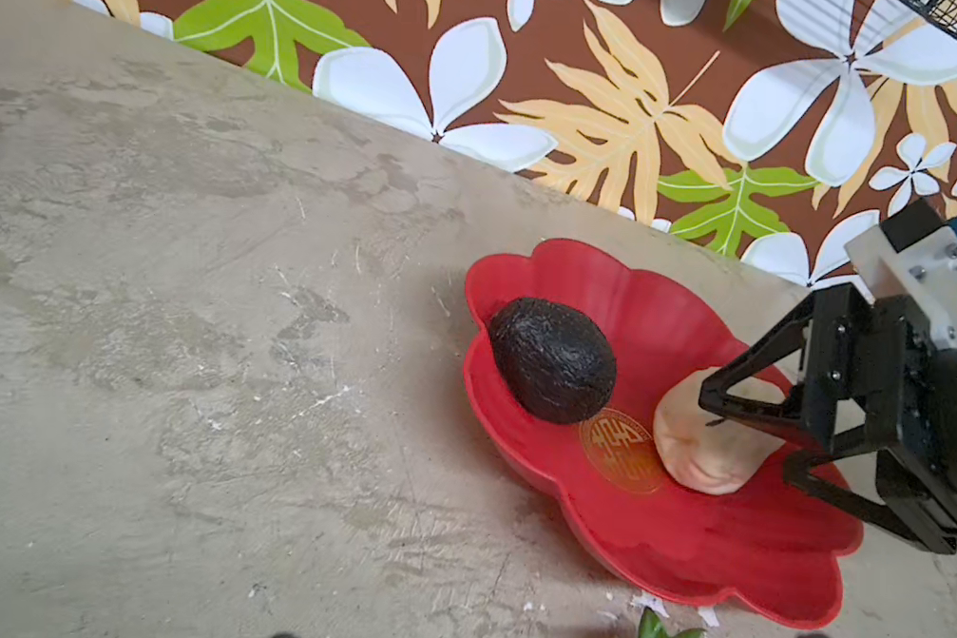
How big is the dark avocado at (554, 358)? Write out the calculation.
True span: about 7.1 cm
Edge pixels: (519, 299), (590, 417)
Span in the image = sqrt((590 - 519)^2 + (417 - 299)^2) = 138 px
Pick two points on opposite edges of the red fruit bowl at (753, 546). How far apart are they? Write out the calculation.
True span: about 24.2 cm
Edge pixels: (493, 256), (826, 623)
Span in the image = sqrt((826 - 493)^2 + (623 - 256)^2) = 496 px
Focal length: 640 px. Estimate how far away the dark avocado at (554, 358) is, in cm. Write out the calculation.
Depth = focal length * true span / span in the image = 640 * 7.1 / 138 = 32.9 cm
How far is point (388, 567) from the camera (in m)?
0.27
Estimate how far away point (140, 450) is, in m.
0.25
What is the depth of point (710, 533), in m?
0.37
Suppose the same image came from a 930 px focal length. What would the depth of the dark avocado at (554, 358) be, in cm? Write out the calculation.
Depth = focal length * true span / span in the image = 930 * 7.1 / 138 = 47.8 cm
